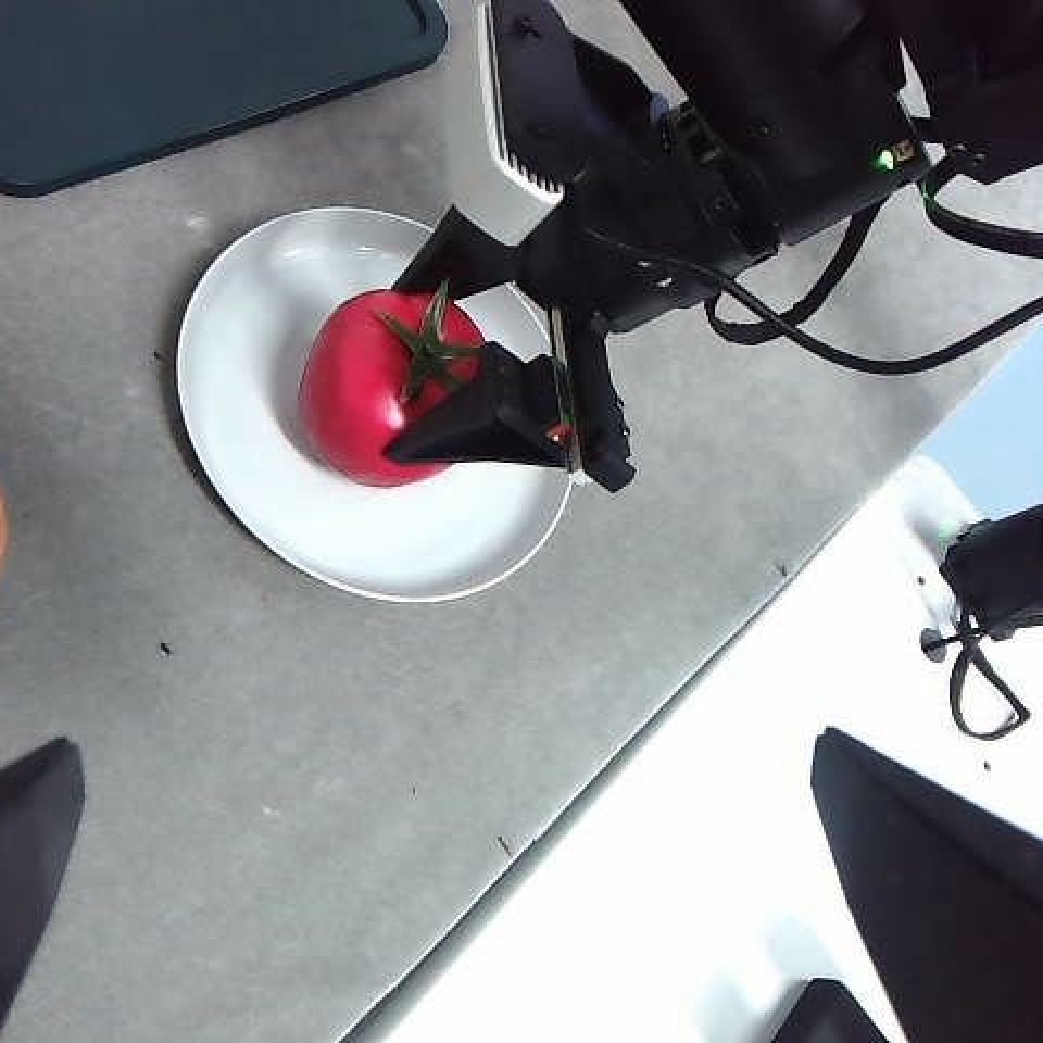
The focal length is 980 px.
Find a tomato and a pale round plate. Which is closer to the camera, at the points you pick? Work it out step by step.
Tomato: pixel (387, 357), depth ≈ 37.9 cm
Pale round plate: pixel (450, 533), depth ≈ 44.1 cm
Depths: 37.9 < 44.1
Closer to the camera: tomato
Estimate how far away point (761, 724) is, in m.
0.486
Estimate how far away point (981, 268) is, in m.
0.695
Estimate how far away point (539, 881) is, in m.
0.411
